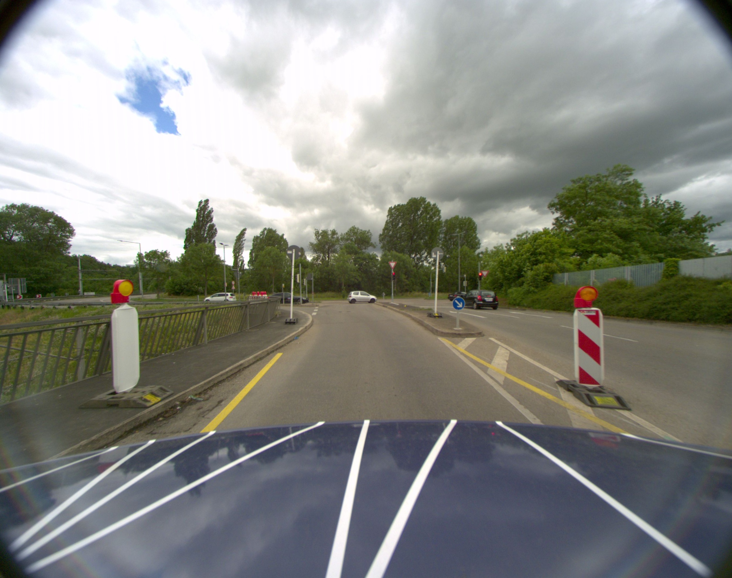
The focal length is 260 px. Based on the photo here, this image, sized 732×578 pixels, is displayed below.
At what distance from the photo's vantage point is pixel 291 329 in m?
9.80

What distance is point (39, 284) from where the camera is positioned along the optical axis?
67903 millimetres

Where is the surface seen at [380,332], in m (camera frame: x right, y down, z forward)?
(0.42, 1.30, 8.26)

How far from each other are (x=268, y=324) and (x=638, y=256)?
30.1m

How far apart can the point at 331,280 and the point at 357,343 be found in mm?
48617

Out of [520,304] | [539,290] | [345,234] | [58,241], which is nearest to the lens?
[539,290]

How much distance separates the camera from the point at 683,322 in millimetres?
9353

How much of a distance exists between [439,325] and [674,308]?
31.6 feet

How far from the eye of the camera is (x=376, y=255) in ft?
188

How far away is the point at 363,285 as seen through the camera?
2746 inches

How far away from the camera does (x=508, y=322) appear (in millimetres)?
10391

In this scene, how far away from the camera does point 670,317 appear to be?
9983mm

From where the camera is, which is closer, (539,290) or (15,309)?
(539,290)

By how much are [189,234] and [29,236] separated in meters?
36.1

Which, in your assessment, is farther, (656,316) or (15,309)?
(15,309)

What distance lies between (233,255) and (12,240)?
202 ft

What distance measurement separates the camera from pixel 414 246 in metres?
64.3

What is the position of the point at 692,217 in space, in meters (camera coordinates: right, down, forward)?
(32.35, -7.41, 25.54)

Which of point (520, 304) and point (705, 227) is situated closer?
point (520, 304)

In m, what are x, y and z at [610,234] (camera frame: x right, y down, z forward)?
(20.87, -4.90, 22.10)

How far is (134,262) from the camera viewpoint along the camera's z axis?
45043 mm

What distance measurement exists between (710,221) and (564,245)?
17068mm

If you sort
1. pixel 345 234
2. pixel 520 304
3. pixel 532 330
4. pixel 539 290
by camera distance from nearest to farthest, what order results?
pixel 532 330, pixel 539 290, pixel 520 304, pixel 345 234
